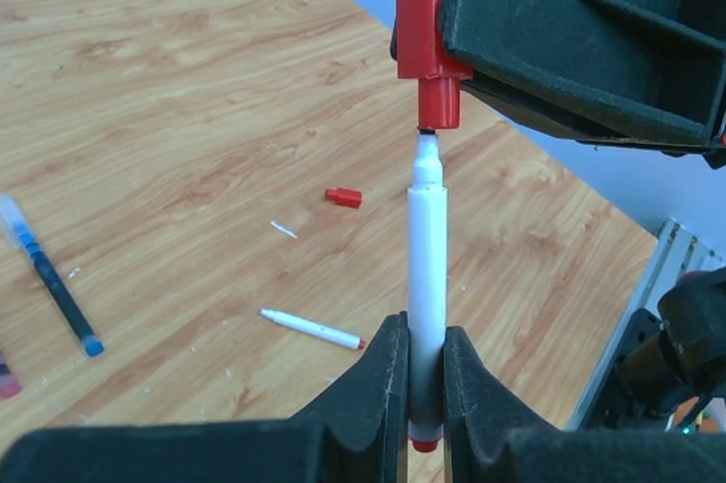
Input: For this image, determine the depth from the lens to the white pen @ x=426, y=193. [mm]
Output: 114 millimetres
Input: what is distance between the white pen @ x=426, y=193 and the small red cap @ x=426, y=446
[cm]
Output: 6.6 centimetres
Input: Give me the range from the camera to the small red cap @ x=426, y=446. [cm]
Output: 13.4 centimetres
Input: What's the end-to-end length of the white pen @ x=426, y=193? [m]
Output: 0.080 metres
